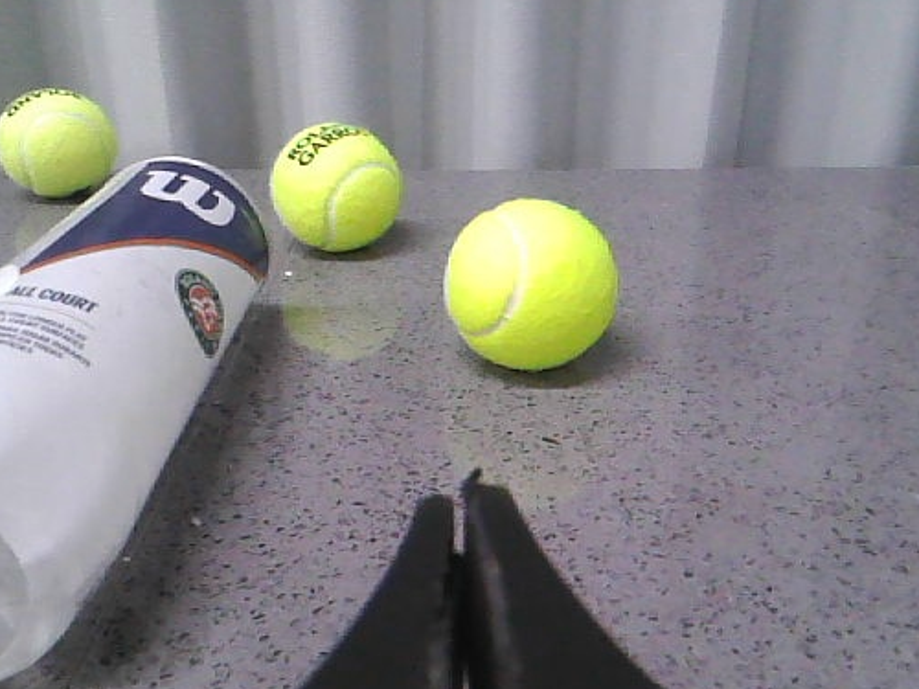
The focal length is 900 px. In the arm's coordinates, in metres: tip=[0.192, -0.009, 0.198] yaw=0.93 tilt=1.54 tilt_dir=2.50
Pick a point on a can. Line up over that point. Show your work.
Can: at (50, 406)
Where the gripper would land: below the picture
Offset right in the picture ≈ -0.097 m
Offset up in the picture ≈ 0.091 m
Picture right, in the arm's axes = (cos(yaw), sin(yaw)) = (cos(0.93), sin(0.93)) = (0.598, 0.802)
Picture up, in the arm's axes = (-sin(yaw), cos(yaw)) = (-0.802, 0.598)
Move = offset right × picture right + offset up × picture up = -0.097 × (0.598, 0.802) + 0.091 × (-0.802, 0.598) = (-0.131, -0.023) m
Goal = tip + move = (0.192, -0.009) + (-0.131, -0.023) = (0.061, -0.032) m
Length of the move = √((-0.131)² + (-0.023)²) = 0.133 m
Lined up to begin with (within 0.02 m)? 0.133 ≥ 0.02, so no
